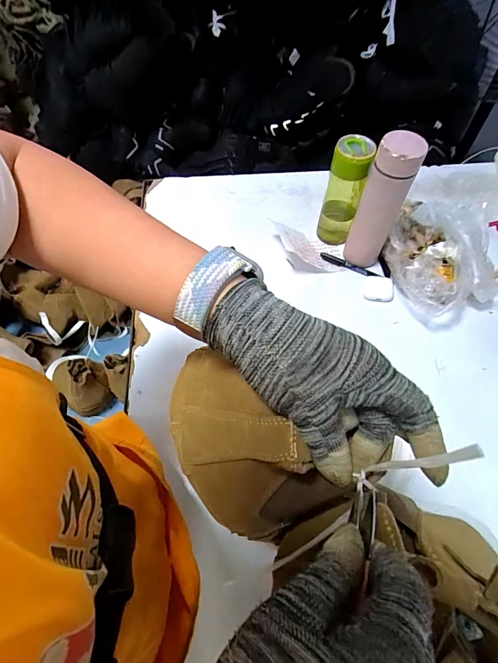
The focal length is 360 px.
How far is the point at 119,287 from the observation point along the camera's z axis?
0.830 ft

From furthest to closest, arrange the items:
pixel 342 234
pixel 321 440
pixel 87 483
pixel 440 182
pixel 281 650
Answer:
1. pixel 440 182
2. pixel 342 234
3. pixel 87 483
4. pixel 321 440
5. pixel 281 650

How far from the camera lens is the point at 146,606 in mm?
283

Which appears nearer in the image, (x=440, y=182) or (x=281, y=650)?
(x=281, y=650)

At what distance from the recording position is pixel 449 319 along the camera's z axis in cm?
64.0

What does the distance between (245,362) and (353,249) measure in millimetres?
540

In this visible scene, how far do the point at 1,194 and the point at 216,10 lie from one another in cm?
165.5

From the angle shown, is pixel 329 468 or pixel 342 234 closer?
pixel 329 468

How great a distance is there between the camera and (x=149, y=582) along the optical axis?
292 millimetres

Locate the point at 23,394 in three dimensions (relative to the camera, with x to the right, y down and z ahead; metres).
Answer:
(-0.121, 0.034, 0.195)

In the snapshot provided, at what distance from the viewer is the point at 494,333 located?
2.090 ft

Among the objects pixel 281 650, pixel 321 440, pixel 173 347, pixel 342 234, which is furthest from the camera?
pixel 342 234

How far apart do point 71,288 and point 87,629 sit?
4.756ft

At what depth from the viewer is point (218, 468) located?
267 mm

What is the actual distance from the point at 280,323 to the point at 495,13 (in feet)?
4.360

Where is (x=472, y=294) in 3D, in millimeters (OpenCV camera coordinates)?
(375, -62, 610)

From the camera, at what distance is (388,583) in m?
0.161

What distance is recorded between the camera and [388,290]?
65.5 centimetres

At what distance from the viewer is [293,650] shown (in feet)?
0.469

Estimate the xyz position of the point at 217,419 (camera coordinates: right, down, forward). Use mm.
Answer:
(-23, 64, 265)

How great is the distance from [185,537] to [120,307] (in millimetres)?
1246

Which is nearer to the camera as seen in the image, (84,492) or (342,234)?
(84,492)

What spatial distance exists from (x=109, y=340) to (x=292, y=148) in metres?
1.076
